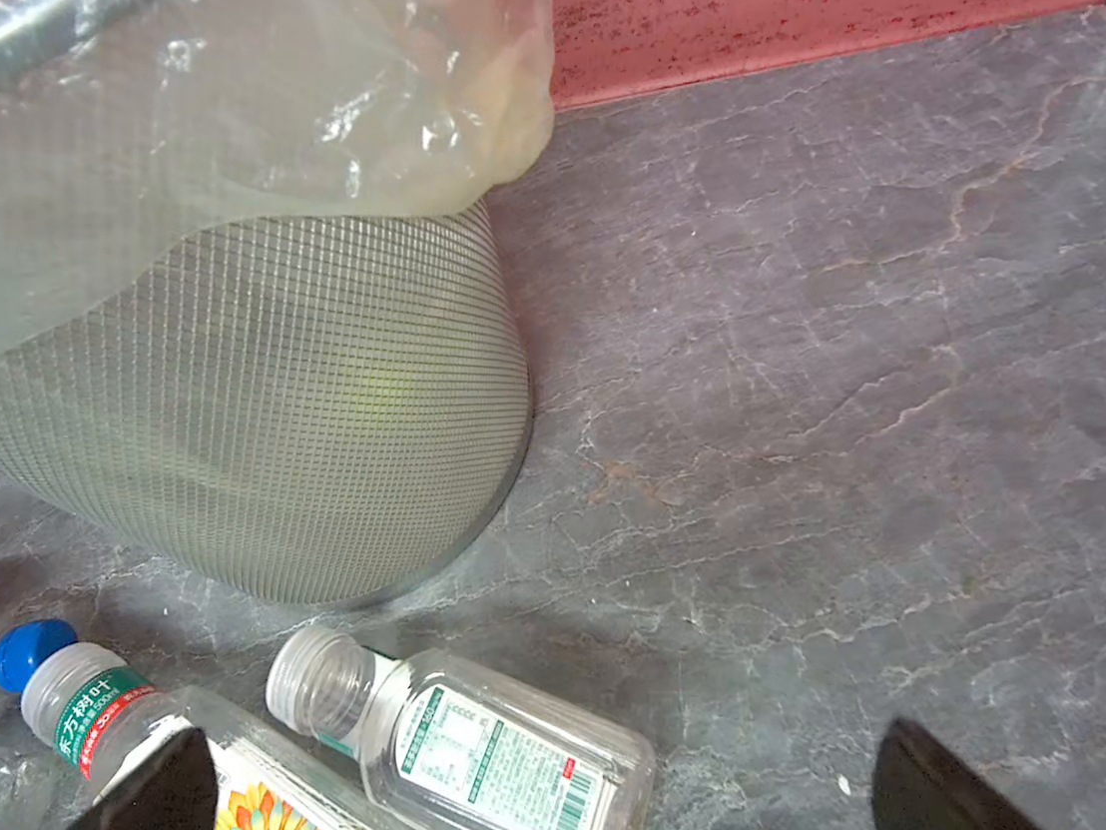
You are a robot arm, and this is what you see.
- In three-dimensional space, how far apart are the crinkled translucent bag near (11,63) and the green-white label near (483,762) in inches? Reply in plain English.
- The distance from the crinkled translucent bag near (11,63) to the green-white label near (483,762) is 9.1 inches.
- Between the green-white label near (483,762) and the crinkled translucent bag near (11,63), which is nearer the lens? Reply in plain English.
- Comparing how far the crinkled translucent bag near (11,63) and the green-white label near (483,762) are from the camera, the nearer is the crinkled translucent bag.
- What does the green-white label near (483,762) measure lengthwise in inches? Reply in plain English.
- The longest visible dimension of the green-white label near (483,762) is 3.1 inches.
